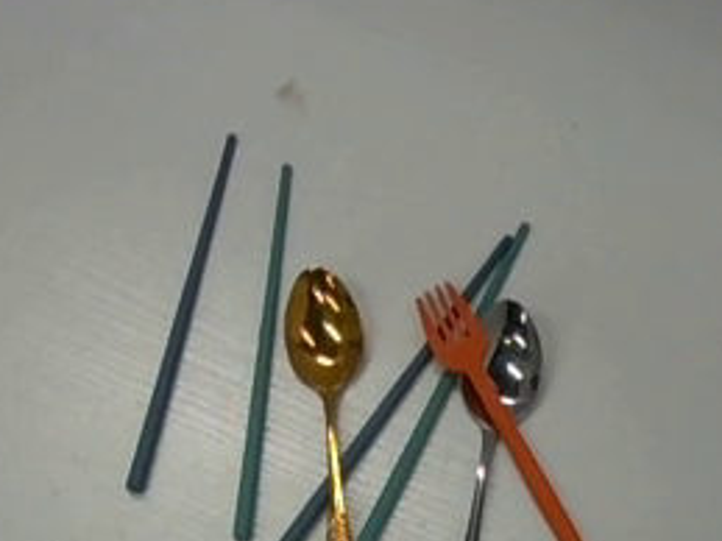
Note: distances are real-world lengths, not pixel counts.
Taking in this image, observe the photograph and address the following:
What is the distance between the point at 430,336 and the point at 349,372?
0.038m

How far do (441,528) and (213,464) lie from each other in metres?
0.101

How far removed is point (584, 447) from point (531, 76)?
19.8cm

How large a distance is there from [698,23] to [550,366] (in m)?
0.207

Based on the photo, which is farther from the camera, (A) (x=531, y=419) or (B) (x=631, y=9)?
(B) (x=631, y=9)

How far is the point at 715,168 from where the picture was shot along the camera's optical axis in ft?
1.704

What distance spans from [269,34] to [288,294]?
0.154 m

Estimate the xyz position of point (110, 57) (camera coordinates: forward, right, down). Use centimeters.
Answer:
(58.5, -12.8, -10.7)

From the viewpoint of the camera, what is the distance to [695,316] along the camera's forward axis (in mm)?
480

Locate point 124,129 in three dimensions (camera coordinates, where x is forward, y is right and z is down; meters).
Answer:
(0.560, -0.116, -0.068)

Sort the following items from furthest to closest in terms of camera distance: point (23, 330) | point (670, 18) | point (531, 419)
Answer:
point (670, 18) > point (23, 330) > point (531, 419)

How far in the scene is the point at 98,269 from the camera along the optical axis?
1.700ft

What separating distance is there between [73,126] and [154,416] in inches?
6.66

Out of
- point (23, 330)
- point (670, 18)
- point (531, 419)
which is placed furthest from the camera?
point (670, 18)

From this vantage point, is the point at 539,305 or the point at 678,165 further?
the point at 678,165

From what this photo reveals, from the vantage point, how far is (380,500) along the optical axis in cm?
44.5

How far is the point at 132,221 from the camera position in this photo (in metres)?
0.531

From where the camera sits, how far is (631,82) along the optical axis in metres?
0.550

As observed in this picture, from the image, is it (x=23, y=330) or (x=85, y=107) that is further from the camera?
(x=85, y=107)

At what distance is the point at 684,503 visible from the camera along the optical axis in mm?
436

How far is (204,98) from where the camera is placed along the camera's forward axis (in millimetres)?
566

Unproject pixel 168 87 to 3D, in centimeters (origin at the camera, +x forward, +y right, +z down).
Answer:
(57.1, -9.6, -9.0)

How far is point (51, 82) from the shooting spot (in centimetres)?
58.0
